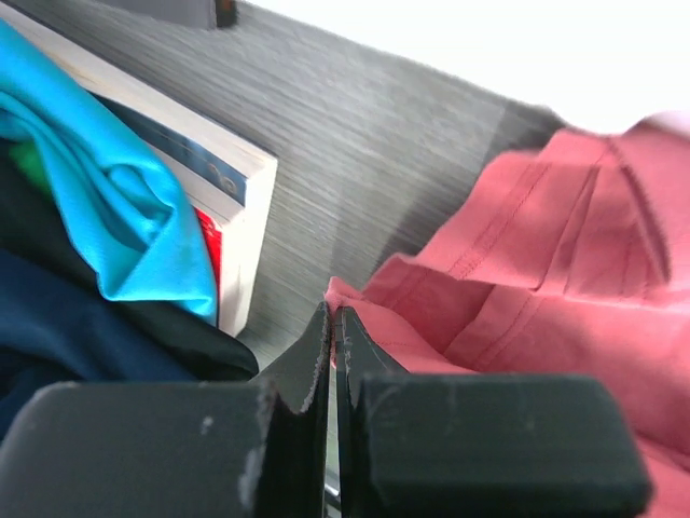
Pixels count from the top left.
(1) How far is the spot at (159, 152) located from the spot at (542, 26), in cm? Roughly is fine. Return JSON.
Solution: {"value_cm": 17}
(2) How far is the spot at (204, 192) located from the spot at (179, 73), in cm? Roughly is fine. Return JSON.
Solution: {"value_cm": 6}
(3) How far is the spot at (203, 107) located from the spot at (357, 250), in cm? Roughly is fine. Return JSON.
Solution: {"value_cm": 10}
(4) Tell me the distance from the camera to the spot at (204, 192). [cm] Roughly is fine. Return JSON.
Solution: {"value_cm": 19}
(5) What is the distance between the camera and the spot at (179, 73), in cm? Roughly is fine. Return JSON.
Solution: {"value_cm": 20}
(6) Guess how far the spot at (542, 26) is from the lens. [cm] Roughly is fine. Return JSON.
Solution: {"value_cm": 9}
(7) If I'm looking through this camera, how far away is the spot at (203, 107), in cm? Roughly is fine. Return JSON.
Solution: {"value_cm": 20}
